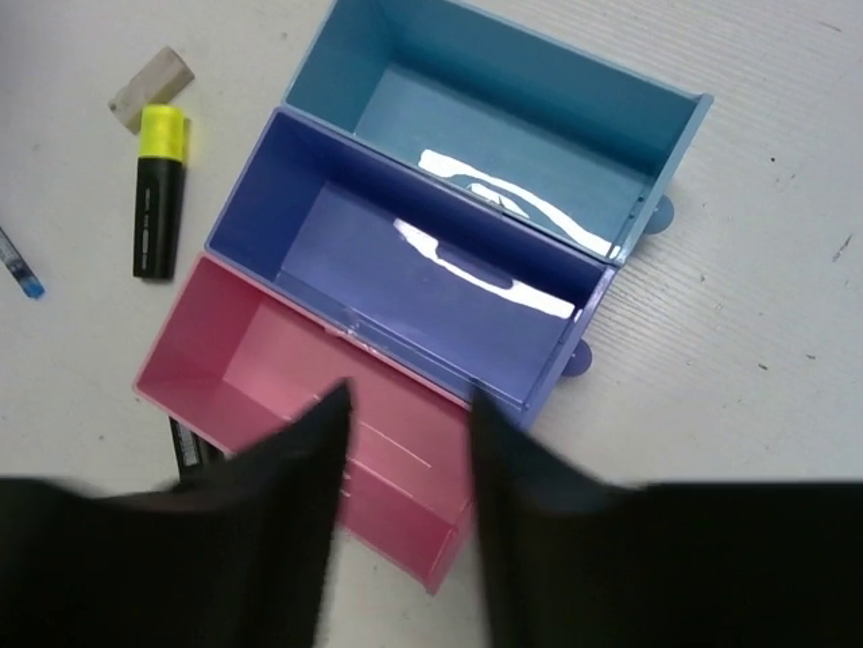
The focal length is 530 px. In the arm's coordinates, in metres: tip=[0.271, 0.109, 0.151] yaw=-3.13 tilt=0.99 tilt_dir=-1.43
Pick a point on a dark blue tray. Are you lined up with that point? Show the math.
Dark blue tray: at (351, 257)
Going straight down, the gripper lands at: (449, 387)
Error right in the picture: about -0.067 m
Error up in the picture: about 0.072 m
Picture right, in the arm's axes = (cos(yaw), sin(yaw)) = (cos(-3.13), sin(-3.13)) = (-1.000, -0.012)
Picture up, in the arm's axes = (-sin(yaw), cos(yaw)) = (0.012, -1.000)
Move = error right * picture right + error up * picture up = -0.067 * (-1.000, -0.012) + 0.072 * (0.012, -1.000) = (0.068, -0.071) m
Goal = tip + move = (0.271, 0.109) + (0.068, -0.071) = (0.339, 0.038) m
Distance to move = sqrt(0.068^2 + (-0.071)^2) = 0.098 m
Lined up (within 0.02 m)? 0.098 >= 0.02, so no
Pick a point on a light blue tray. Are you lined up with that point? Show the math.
Light blue tray: at (499, 122)
Going straight down, the gripper lands at: (449, 387)
Error right in the picture: about 0.017 m
Error up in the picture: about 0.142 m
Picture right, in the arm's axes = (cos(yaw), sin(yaw)) = (cos(-3.13), sin(-3.13)) = (-1.000, -0.012)
Picture up, in the arm's axes = (-sin(yaw), cos(yaw)) = (0.012, -1.000)
Move = error right * picture right + error up * picture up = 0.017 * (-1.000, -0.012) + 0.142 * (0.012, -1.000) = (-0.015, -0.142) m
Goal = tip + move = (0.271, 0.109) + (-0.015, -0.142) = (0.256, -0.033) m
Distance to move = sqrt((-0.015)^2 + (-0.142)^2) = 0.143 m
Lined up (within 0.02 m)? 0.143 >= 0.02, so no
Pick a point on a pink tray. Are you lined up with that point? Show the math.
Pink tray: at (243, 338)
Going straight down, the gripper lands at: (449, 387)
Error right in the picture: about -0.134 m
Error up in the picture: about 0.027 m
Picture right, in the arm's axes = (cos(yaw), sin(yaw)) = (cos(-3.13), sin(-3.13)) = (-1.000, -0.012)
Picture up, in the arm's axes = (-sin(yaw), cos(yaw)) = (0.012, -1.000)
Move = error right * picture right + error up * picture up = -0.134 * (-1.000, -0.012) + 0.027 * (0.012, -1.000) = (0.134, -0.025) m
Goal = tip + move = (0.271, 0.109) + (0.134, -0.025) = (0.405, 0.084) m
Distance to move = sqrt(0.134^2 + (-0.025)^2) = 0.136 m
Lined up (within 0.02 m)? 0.136 >= 0.02, so no
